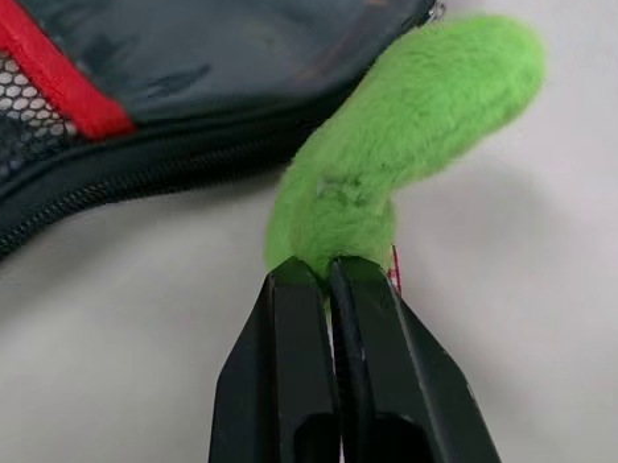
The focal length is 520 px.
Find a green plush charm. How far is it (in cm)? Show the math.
Position in the image: (452, 82)
Edge pixels: (299, 257), (507, 18)
Apparent size = √((507 − 299)² + (257 − 18)²) = 317 px
Real size ≈ 5.7 cm
Distance from the camera = focal length × real size ÷ apparent size = 520 × 5.7 ÷ 317 = 9.4 cm
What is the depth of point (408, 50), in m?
0.09
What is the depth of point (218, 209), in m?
0.16
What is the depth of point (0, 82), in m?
0.14
